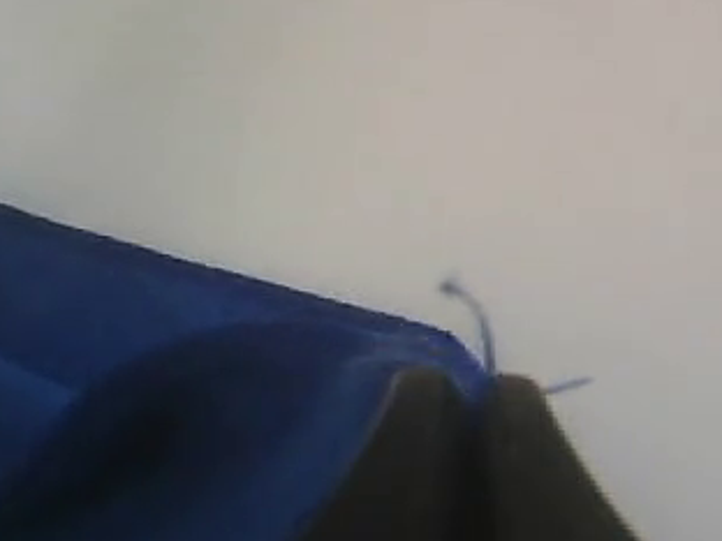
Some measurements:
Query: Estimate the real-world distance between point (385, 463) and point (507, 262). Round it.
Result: Measured point to point, point (385, 463) and point (507, 262) are 23 cm apart.
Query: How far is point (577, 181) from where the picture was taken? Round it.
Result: The depth of point (577, 181) is 33 cm.
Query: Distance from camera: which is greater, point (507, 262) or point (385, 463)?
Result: Looking at point (507, 262) and point (385, 463), the one further back is point (507, 262).
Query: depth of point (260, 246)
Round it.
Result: The estimated depth of point (260, 246) from the camera is 33 cm.
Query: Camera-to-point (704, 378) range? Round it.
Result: In this image, the depth of point (704, 378) is roughly 30 cm.
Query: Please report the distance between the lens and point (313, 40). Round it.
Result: Along the camera's viewing axis, point (313, 40) is 36 cm out.
